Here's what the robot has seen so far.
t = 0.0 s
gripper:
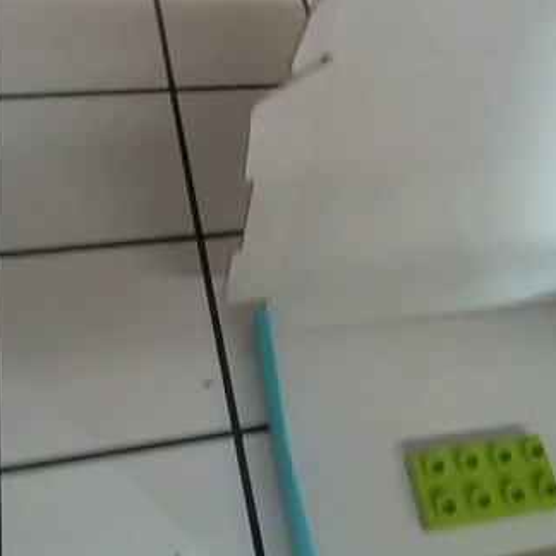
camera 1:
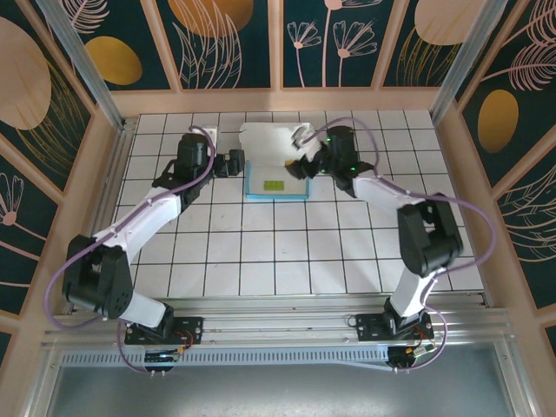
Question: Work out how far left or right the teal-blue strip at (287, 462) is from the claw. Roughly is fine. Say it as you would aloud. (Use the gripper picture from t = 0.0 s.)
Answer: Right one centimetre.

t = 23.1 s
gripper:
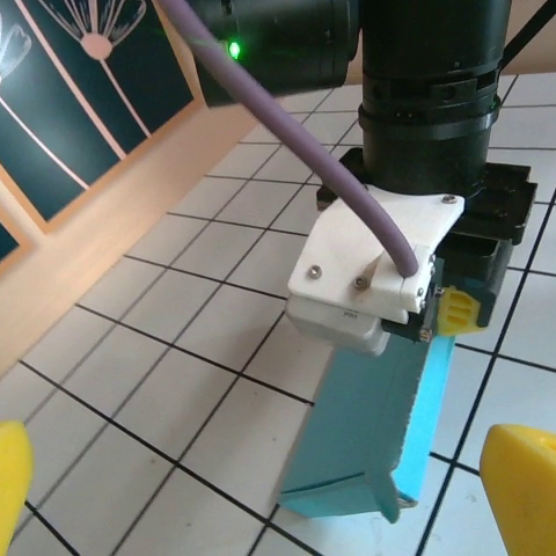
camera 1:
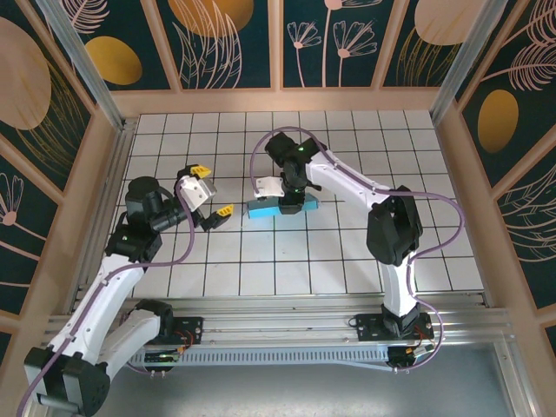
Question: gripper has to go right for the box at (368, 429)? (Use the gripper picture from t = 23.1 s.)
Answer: Yes.

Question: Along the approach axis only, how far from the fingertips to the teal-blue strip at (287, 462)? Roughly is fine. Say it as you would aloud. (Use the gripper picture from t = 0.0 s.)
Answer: Fourteen centimetres.

